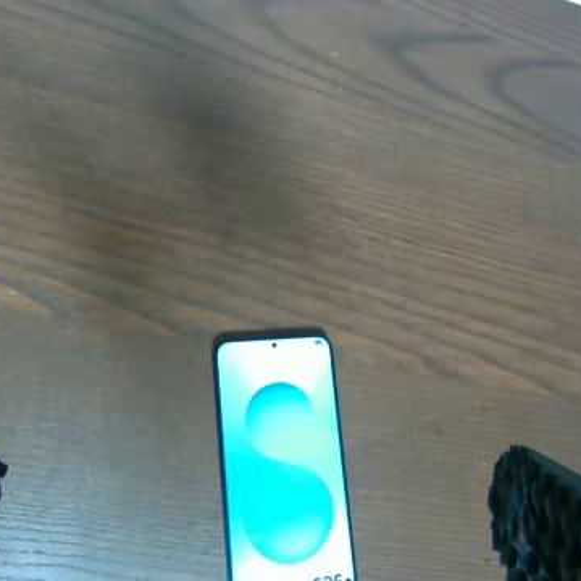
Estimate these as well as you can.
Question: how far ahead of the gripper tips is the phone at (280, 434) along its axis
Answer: 0.172 meters

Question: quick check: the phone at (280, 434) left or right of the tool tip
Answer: Right

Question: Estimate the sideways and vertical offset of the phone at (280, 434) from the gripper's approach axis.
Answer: Right: 0.022 meters and down: 0.142 meters

